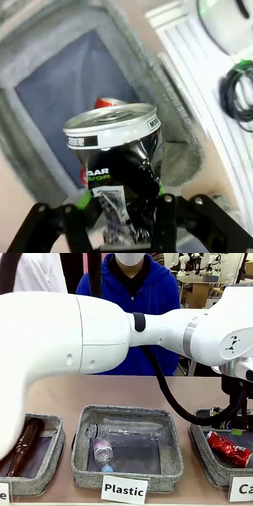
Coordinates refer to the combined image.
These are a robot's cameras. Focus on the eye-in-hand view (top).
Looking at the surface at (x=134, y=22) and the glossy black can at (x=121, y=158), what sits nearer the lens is the glossy black can at (x=121, y=158).
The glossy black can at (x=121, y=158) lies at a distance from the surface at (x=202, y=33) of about 0.424 metres.
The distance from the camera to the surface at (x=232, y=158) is 0.449 metres.
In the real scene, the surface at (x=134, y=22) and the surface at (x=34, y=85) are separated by 0.188 metres, point to point.
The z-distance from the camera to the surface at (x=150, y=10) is 0.398 metres.
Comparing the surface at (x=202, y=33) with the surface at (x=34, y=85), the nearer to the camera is the surface at (x=34, y=85).
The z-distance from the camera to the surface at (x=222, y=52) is 0.403 metres.
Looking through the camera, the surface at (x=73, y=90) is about 0.282 metres away.
